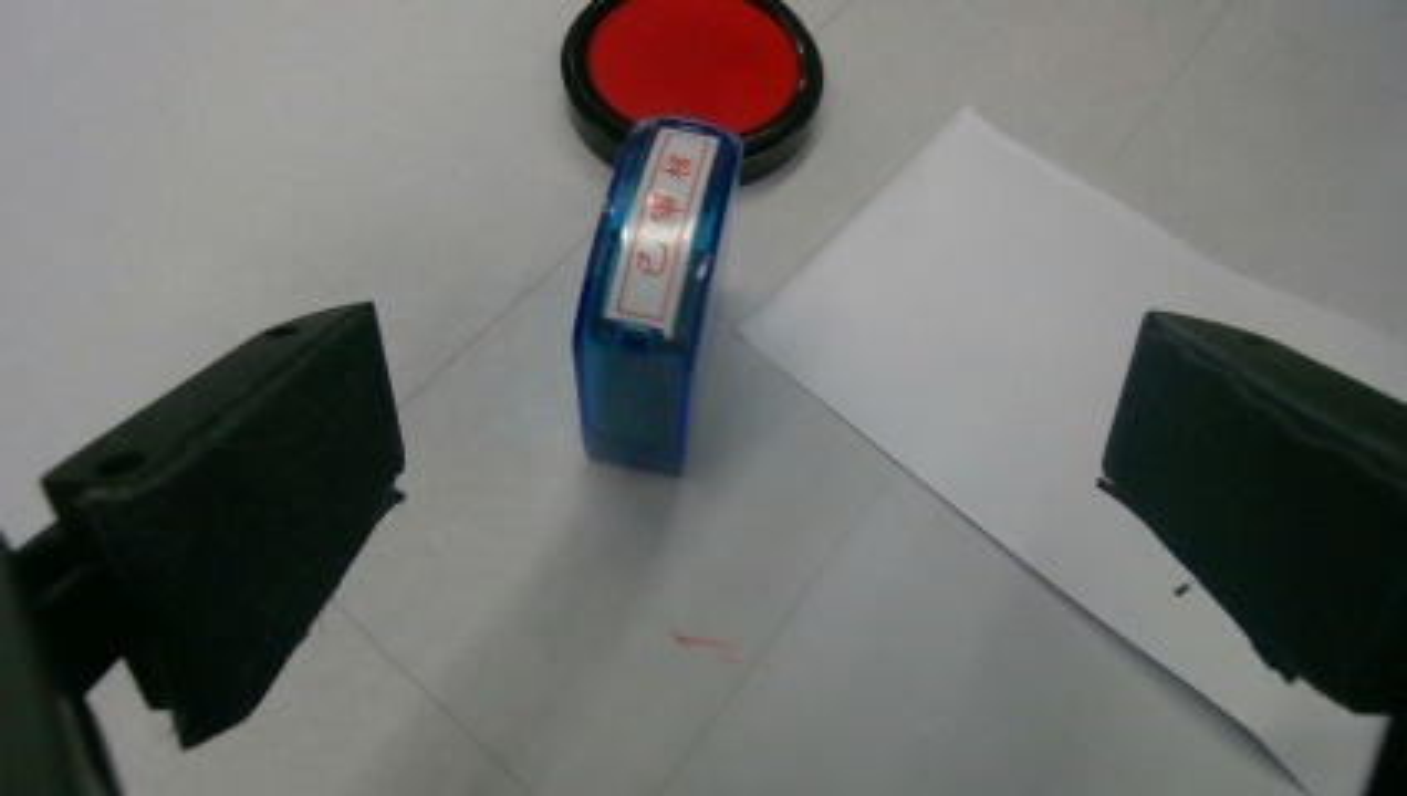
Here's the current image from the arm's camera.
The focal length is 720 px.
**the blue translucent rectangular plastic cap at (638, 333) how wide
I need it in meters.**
0.018 m

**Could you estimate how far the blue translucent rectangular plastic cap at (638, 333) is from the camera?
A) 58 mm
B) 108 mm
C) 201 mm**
B) 108 mm

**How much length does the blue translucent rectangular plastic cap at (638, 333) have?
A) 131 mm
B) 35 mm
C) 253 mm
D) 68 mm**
D) 68 mm

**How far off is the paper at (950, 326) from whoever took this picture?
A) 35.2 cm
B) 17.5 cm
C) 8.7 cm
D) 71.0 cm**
B) 17.5 cm

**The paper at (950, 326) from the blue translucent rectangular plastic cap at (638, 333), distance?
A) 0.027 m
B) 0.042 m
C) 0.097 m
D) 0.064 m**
C) 0.097 m

